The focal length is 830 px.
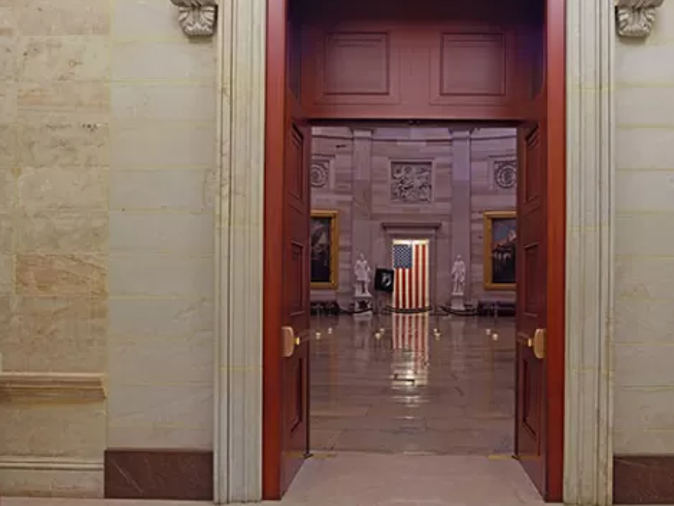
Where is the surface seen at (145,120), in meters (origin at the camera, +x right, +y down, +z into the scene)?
(-1.06, -0.75, 4.81)

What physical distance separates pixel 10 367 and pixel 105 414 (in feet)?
1.96

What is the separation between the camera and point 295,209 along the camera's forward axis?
5316 mm

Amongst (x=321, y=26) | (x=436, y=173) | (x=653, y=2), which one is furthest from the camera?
(x=436, y=173)

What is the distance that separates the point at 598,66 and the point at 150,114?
2518 mm

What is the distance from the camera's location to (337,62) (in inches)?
225

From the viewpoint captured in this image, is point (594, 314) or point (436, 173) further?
point (436, 173)

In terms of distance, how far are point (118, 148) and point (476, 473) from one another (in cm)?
289

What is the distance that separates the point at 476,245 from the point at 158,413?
18.5 metres

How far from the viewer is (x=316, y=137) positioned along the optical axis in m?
23.8

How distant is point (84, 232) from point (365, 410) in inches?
136

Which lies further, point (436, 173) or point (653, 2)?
point (436, 173)

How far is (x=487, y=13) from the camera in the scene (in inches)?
220

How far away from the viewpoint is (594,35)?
14.6 feet

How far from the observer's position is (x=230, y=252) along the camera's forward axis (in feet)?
15.4

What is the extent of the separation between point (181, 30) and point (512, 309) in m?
17.9

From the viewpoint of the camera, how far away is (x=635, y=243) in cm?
447

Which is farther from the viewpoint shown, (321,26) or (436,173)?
(436,173)

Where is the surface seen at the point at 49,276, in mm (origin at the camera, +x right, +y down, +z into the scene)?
(-1588, 125, 4908)

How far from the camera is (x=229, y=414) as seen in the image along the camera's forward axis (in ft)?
15.4

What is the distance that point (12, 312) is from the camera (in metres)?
4.94

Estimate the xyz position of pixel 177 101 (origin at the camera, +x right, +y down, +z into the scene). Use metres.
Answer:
(-0.88, -0.85, 4.77)

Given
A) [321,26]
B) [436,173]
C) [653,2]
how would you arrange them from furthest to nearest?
[436,173], [321,26], [653,2]
